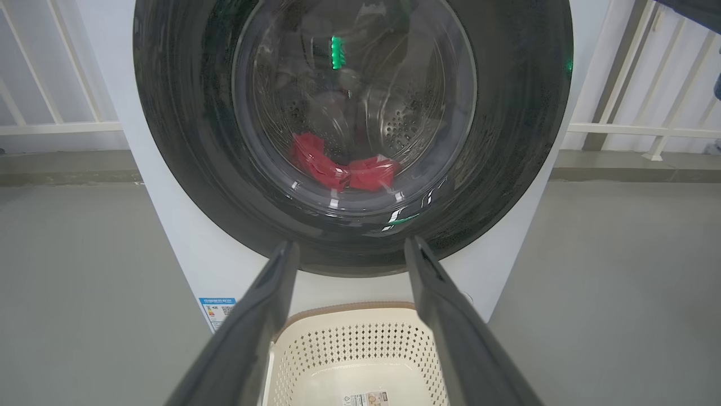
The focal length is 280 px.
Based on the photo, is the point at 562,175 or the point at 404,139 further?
the point at 562,175

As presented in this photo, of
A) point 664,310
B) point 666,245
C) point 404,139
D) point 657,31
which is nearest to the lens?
point 404,139

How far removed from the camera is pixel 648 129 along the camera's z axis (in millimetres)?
1231

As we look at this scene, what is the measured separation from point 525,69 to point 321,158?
30.3 centimetres

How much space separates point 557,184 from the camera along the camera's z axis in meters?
1.174

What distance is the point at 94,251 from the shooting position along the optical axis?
0.765 meters

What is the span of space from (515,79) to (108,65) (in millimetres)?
462

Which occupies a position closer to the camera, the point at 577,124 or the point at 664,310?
the point at 664,310

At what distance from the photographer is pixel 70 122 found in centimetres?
105.5

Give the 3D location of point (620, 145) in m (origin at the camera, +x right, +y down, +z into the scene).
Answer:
(1.296, -0.257, 1.322)

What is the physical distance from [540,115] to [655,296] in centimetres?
72.8

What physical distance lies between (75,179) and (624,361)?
5.954ft

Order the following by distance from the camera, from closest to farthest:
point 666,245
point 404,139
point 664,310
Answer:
point 404,139 → point 664,310 → point 666,245

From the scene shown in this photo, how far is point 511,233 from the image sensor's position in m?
0.455

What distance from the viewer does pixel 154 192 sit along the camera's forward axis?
0.379 m

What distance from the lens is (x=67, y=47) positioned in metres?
0.881

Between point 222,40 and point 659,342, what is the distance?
3.163ft

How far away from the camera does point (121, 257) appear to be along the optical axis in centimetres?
74.7

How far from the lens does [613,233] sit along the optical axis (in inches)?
34.77

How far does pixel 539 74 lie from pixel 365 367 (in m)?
0.536

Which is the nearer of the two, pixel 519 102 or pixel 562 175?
pixel 519 102

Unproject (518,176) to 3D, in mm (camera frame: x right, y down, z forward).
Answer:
(204, -26, 353)

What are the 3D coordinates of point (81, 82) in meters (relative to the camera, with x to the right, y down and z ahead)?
(-1.013, -0.419, 0.952)
